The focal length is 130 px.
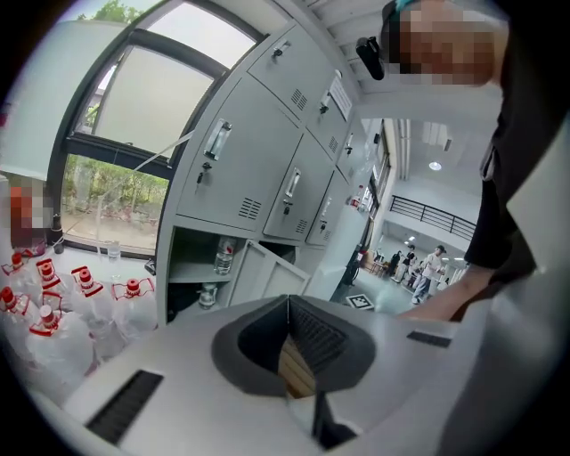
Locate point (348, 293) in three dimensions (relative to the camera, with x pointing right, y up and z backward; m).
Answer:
(1.176, -1.245, -2.262)

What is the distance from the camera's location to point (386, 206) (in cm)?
456.1

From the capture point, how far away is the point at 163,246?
278 mm

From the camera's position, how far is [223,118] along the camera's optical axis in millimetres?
272

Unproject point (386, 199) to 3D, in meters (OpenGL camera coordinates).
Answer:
(3.916, 1.101, -4.522)

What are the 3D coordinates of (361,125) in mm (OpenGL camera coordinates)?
(512, 707, -717)

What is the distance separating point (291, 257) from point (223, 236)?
35.0cm

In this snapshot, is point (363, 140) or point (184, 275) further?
point (363, 140)

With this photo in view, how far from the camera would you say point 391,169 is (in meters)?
4.40

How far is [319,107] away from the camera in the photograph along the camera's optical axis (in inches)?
17.75

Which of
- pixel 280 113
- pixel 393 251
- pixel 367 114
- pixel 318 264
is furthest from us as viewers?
pixel 393 251

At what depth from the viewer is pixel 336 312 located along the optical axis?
0.247ft

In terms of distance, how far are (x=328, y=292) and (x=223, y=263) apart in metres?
1.03

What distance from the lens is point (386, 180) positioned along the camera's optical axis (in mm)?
4512

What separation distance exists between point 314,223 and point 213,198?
0.51 metres

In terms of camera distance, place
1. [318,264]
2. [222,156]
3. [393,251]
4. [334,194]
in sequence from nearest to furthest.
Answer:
[222,156], [334,194], [318,264], [393,251]

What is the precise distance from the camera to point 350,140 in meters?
0.69

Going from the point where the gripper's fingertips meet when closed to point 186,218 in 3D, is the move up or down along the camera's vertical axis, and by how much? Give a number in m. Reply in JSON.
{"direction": "up", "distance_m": 0.078}

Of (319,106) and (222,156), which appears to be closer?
(222,156)

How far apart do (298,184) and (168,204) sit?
44.7 centimetres

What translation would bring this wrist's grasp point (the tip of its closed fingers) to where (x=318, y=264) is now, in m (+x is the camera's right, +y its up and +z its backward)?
(0.220, -0.207, -0.818)

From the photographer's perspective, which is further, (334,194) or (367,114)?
(367,114)

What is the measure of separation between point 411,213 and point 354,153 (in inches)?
215.73

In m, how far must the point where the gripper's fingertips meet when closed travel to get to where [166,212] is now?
0.35

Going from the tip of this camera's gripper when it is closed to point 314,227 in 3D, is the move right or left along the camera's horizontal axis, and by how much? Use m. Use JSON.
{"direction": "right", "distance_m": 0.145}

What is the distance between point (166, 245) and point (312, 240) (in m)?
0.65

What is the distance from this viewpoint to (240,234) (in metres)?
0.43
